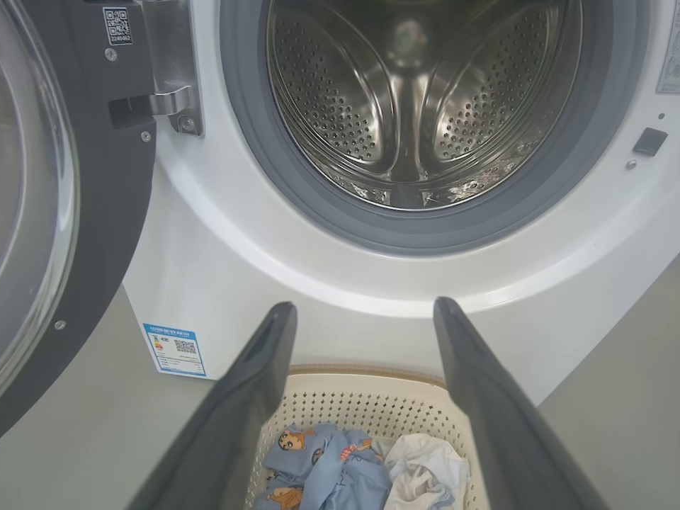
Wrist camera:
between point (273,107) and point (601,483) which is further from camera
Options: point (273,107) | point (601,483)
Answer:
point (601,483)
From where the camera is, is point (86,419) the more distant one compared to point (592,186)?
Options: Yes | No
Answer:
Yes
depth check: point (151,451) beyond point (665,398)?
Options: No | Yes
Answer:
No
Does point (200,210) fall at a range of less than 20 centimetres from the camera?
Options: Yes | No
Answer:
No
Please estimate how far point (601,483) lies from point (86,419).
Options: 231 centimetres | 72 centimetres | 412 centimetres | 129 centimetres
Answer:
72 centimetres
